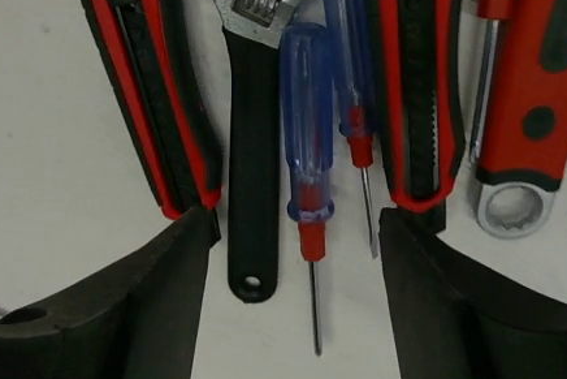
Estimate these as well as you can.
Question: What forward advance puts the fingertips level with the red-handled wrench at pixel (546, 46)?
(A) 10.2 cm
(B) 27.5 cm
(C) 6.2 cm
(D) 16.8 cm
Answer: (C)

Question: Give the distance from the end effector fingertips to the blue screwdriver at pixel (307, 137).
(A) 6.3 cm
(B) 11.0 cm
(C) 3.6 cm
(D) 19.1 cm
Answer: (A)

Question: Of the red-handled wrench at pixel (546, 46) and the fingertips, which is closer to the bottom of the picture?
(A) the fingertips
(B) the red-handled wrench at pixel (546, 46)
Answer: (A)

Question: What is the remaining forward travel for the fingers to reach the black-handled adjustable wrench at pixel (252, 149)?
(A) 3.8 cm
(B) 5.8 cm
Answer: (B)

